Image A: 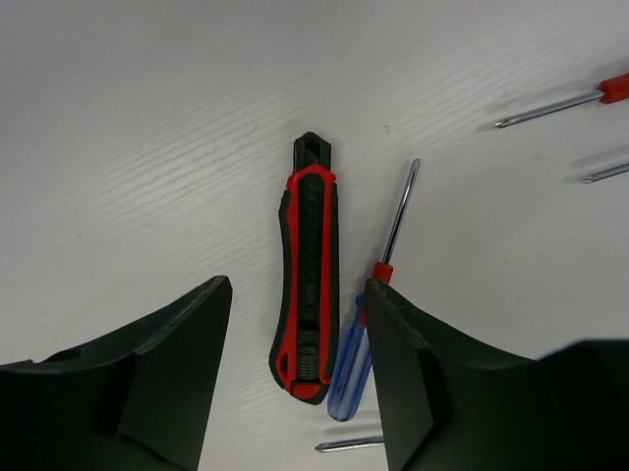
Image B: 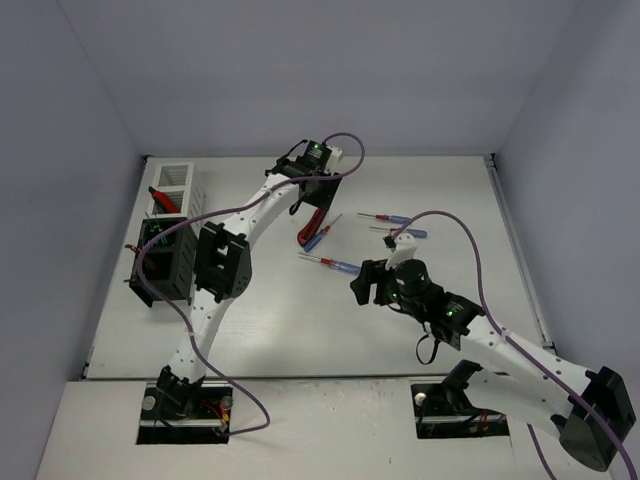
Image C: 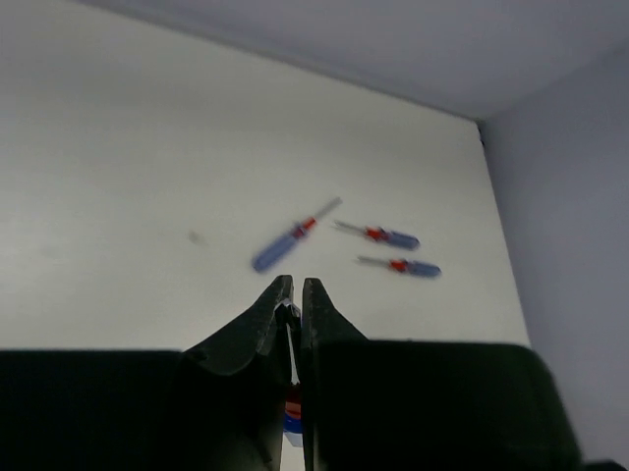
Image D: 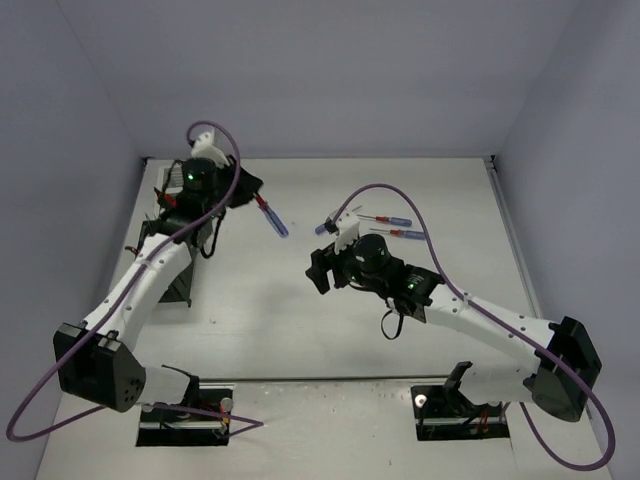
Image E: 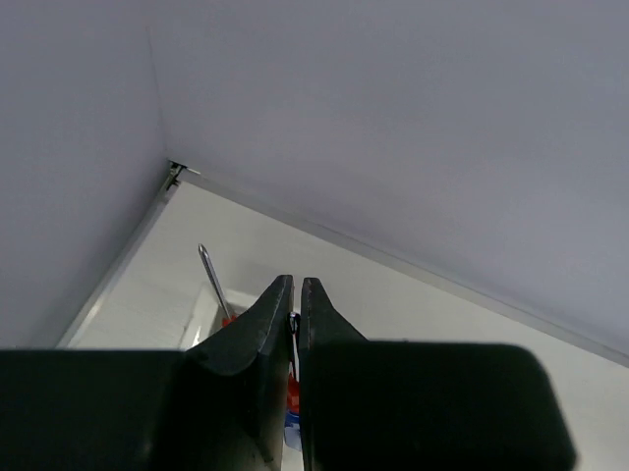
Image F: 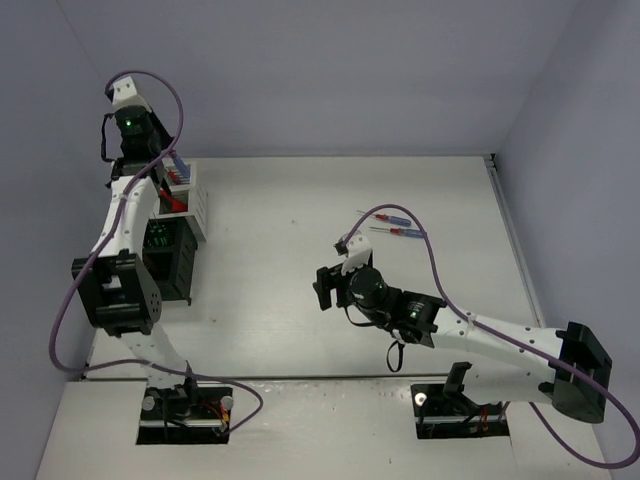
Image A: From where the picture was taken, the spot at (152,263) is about 0.233 m away.
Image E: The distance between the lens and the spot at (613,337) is 0.500 m.
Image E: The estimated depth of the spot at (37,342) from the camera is 0.381 m.
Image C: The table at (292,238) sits 0.480 m from the camera.
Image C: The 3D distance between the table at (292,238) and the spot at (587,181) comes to 0.577 m.
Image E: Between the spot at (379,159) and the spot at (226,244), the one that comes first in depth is the spot at (379,159).
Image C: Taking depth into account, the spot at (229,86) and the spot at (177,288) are 0.270 m apart.
